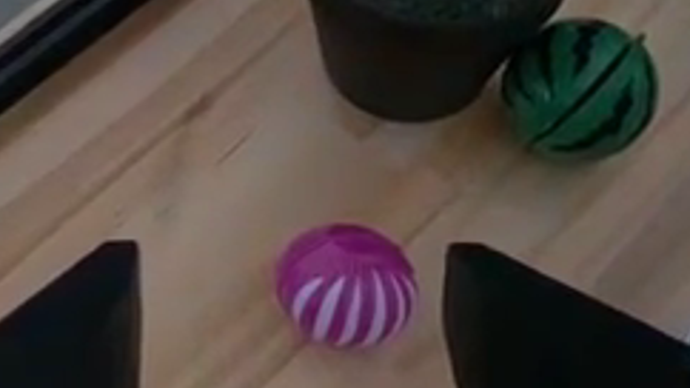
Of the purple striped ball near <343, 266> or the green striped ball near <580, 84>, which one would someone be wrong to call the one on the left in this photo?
The green striped ball.
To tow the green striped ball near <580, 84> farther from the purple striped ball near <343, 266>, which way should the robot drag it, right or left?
Right.
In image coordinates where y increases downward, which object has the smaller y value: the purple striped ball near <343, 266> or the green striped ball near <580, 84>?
The green striped ball.
